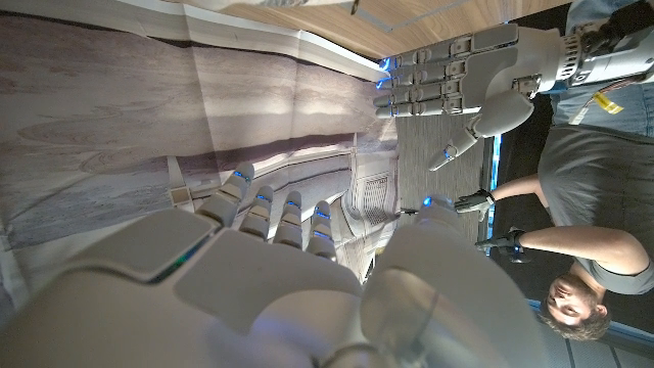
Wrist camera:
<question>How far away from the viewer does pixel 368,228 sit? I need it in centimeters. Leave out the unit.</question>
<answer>91.1</answer>
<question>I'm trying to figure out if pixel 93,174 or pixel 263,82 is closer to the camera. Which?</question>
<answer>pixel 93,174</answer>
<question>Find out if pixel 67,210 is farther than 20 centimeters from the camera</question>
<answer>Yes</answer>
